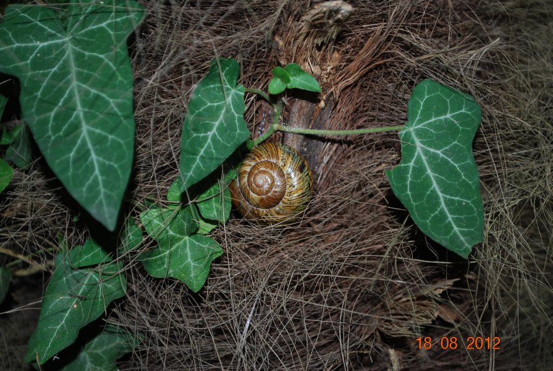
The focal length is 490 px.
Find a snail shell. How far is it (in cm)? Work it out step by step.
Position in the image: (272, 184)
Endpoints: (240, 213), (303, 157)
Size in the image = √((303 − 240)² + (213 − 157)²) = 84 px
Real size ≈ 3.2 cm
Distance from the camera = focal length × real size ÷ size in the image = 490 × 3.2 ÷ 84 = 18.7 cm
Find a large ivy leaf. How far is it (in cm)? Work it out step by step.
Position in the image: (440, 166)
Endpoints: (430, 80), (449, 249)
Size in the image = √((449 − 430)² + (249 − 80)²) = 170 px
Real size ≈ 6.0 cm
Distance from the camera = focal length × real size ÷ size in the image = 490 × 6.0 ÷ 170 = 17.3 cm
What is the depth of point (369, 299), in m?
0.193
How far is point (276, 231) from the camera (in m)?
0.194
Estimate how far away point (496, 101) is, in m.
0.192
